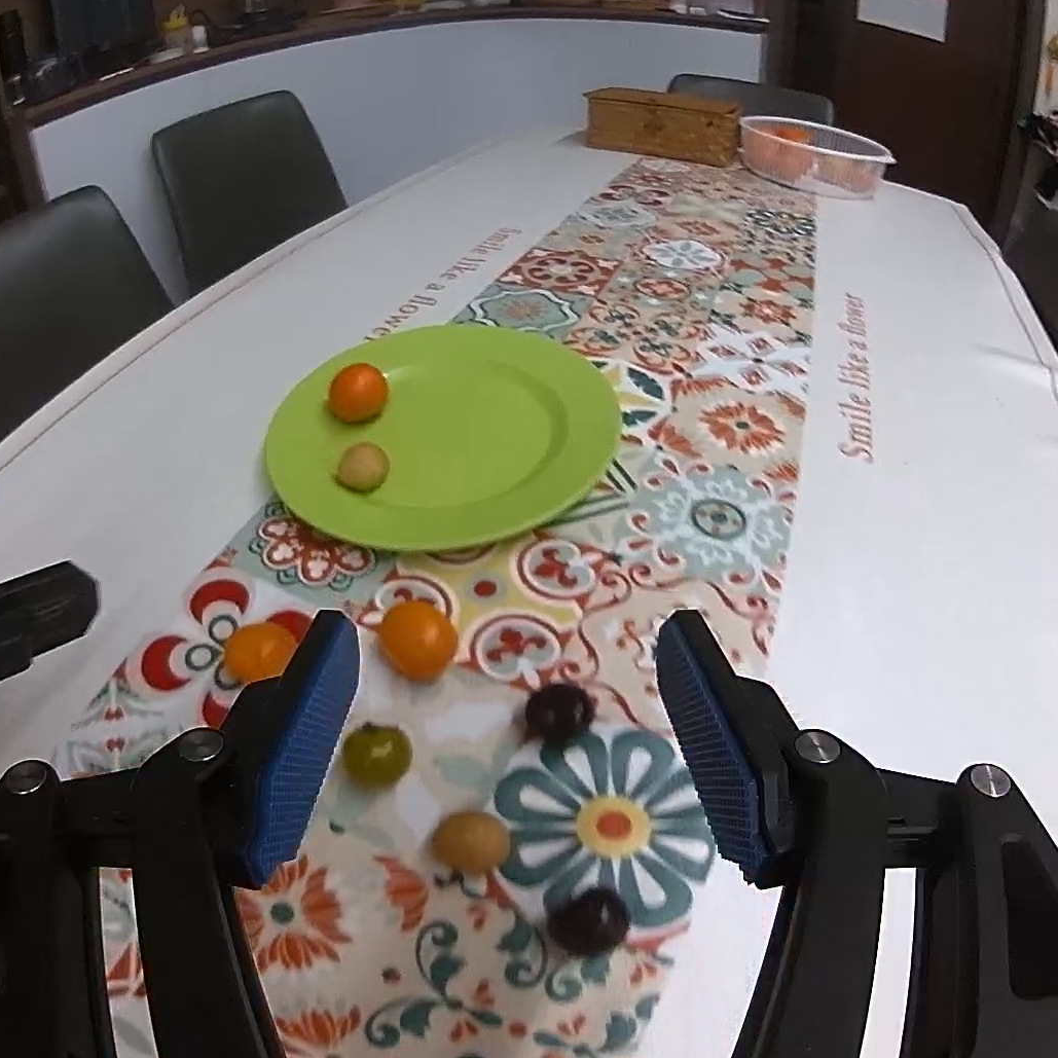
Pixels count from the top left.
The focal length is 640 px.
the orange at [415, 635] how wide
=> 3.6 cm
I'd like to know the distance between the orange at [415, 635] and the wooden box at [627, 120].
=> 96.0 cm
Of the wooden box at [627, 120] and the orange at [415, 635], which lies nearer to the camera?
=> the orange
